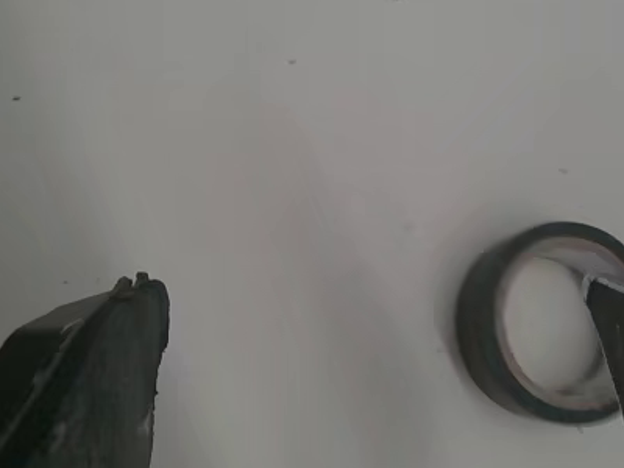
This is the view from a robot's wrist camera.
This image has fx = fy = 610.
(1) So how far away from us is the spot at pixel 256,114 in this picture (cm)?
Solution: Maybe 15 cm.
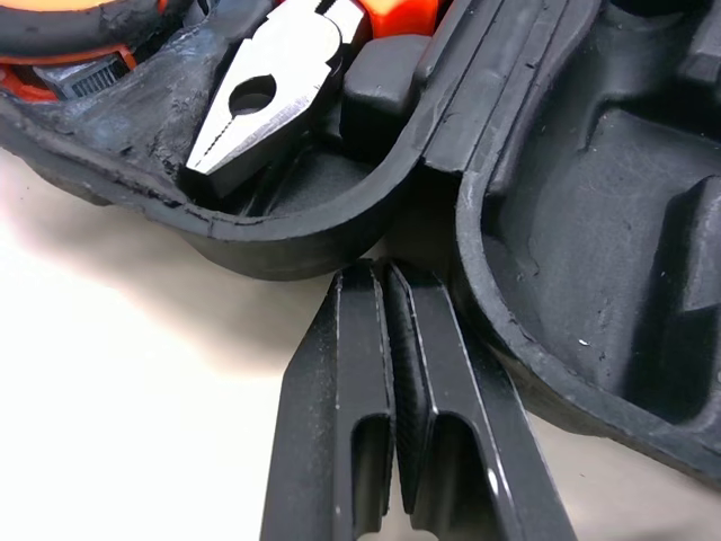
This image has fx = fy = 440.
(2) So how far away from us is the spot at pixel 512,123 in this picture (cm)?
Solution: Maybe 8 cm.
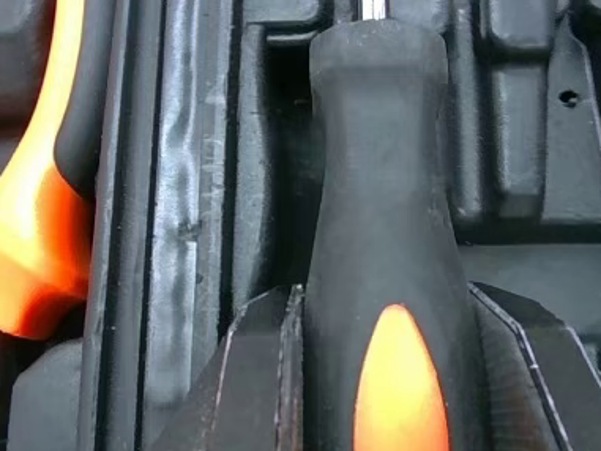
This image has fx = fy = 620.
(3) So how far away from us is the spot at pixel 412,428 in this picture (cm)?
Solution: Maybe 7 cm.
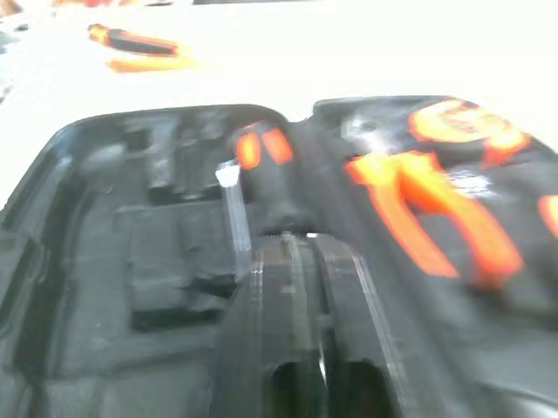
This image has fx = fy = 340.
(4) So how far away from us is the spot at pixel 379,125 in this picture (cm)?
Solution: Maybe 22 cm.
